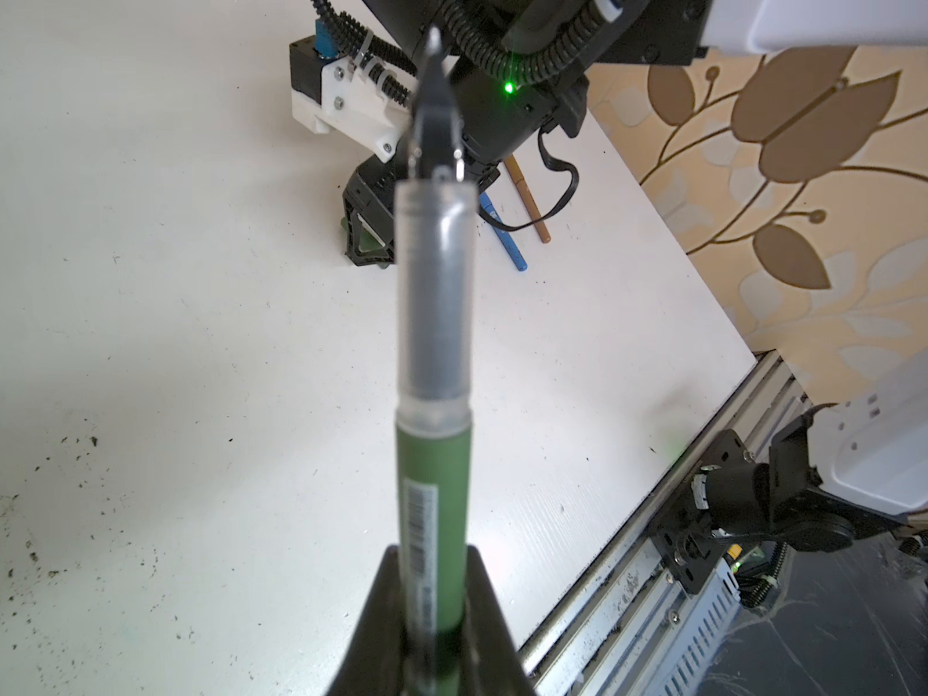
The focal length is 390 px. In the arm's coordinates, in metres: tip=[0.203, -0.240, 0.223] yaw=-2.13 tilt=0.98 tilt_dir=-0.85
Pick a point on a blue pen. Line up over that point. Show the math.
Blue pen: at (508, 242)
Where the gripper would land: (308, 558)
Offset right in the picture: about 0.179 m
Offset up in the picture: about 0.296 m
Picture right, in the arm's axes = (cos(yaw), sin(yaw)) = (cos(-2.13), sin(-2.13)) = (-0.531, -0.848)
Picture up, in the arm's axes = (-sin(yaw), cos(yaw)) = (0.848, -0.531)
Move = offset right * picture right + offset up * picture up = 0.179 * (-0.531, -0.848) + 0.296 * (0.848, -0.531) = (0.156, -0.309) m
Target = tip + move = (0.203, -0.240) + (0.156, -0.309) = (0.359, -0.549) m
Distance to move = sqrt(0.156^2 + (-0.309)^2) = 0.346 m
Lined up before moving (within 0.02 m)? 0.346 >= 0.02, so no
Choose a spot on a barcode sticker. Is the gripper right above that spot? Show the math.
Barcode sticker: at (419, 494)
Where the gripper would land: (308, 558)
Offset right in the picture: about -0.019 m, after correcting for the viewing angle (in raw pixels, the point is right of the landing spot)
Offset up in the picture: about 0.012 m
Picture right, in the arm's axes = (cos(yaw), sin(yaw)) = (cos(-2.13), sin(-2.13)) = (-0.531, -0.848)
Picture up, in the arm's axes = (-sin(yaw), cos(yaw)) = (0.848, -0.531)
Move = offset right * picture right + offset up * picture up = -0.019 * (-0.531, -0.848) + 0.012 * (0.848, -0.531) = (0.020, 0.010) m
Target = tip + move = (0.203, -0.240) + (0.020, 0.010) = (0.223, -0.230) m
Distance to move = sqrt(0.020^2 + 0.010^2) = 0.022 m
Lined up (within 0.02 m)? 0.022 >= 0.02, so no
